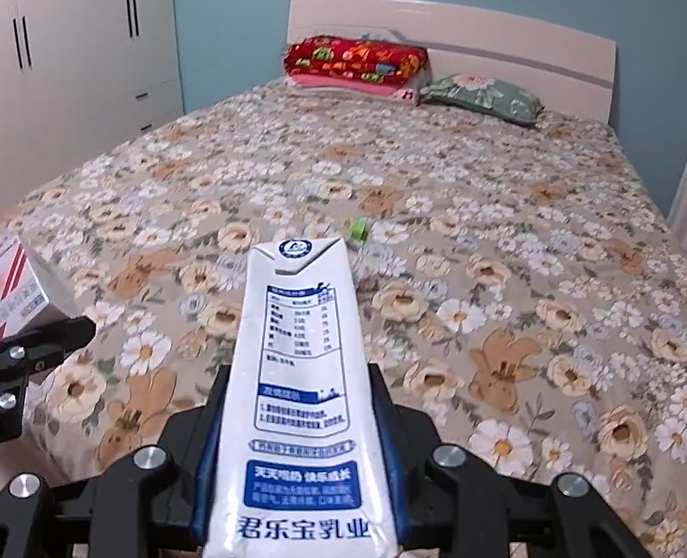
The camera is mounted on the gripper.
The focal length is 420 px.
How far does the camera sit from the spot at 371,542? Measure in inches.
Approximately 2.7 inches

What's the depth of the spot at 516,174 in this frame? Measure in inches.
Approximately 45.5 inches

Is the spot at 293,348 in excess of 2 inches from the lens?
Yes

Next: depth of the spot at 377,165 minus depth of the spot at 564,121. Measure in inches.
Approximately -21.2 inches

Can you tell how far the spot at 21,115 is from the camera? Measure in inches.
Approximately 60.2 inches

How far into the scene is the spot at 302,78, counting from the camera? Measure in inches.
Approximately 71.3 inches

